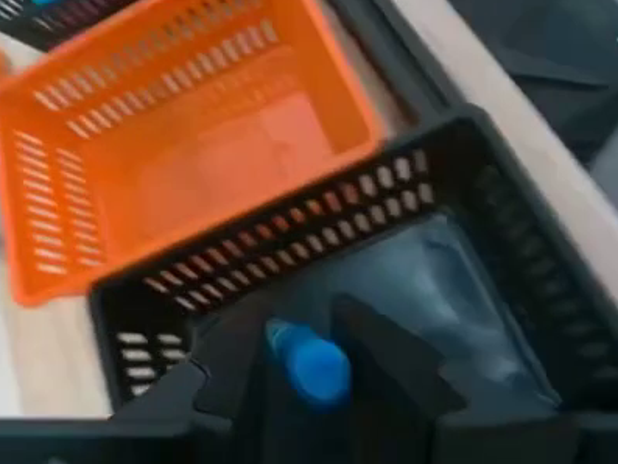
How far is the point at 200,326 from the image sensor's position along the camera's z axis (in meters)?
0.223

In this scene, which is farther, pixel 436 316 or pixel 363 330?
pixel 436 316

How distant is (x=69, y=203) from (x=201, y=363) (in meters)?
0.194

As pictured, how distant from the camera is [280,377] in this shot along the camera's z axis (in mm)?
210

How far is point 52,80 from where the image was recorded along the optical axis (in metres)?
0.222

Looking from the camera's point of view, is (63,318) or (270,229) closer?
(270,229)

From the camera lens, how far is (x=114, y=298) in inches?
7.21

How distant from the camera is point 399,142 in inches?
6.80

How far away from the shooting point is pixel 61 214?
22.5cm

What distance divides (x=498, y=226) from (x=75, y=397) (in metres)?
0.199

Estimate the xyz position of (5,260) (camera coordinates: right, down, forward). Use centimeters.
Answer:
(-16.7, 1.6, 25.9)

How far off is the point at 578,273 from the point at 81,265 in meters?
0.194

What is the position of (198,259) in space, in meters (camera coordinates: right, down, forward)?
(-0.042, 0.010, 0.187)

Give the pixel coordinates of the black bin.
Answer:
(481, 277)

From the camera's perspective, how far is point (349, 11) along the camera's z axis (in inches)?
9.17

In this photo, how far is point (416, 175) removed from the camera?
191mm

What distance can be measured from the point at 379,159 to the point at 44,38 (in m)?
0.207

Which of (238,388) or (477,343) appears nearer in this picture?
(238,388)

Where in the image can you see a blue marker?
[305, 365]
